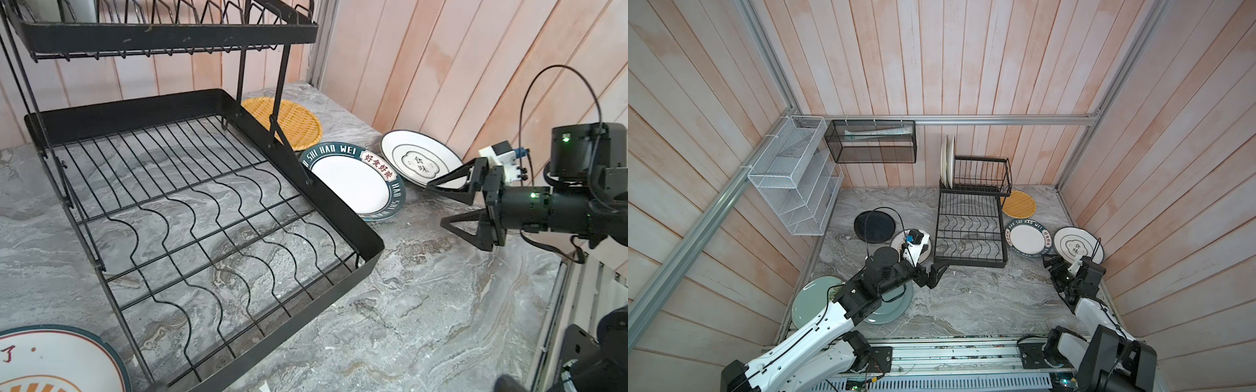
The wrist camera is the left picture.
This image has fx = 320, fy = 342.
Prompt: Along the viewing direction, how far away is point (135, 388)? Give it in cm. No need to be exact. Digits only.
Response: 30

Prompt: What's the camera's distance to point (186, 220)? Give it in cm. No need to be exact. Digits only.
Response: 46

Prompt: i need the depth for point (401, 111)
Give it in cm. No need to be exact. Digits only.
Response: 79

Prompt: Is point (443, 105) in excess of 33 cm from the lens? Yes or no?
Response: Yes

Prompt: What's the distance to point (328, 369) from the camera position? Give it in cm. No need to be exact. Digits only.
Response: 35

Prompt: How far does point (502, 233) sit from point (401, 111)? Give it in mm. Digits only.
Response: 433

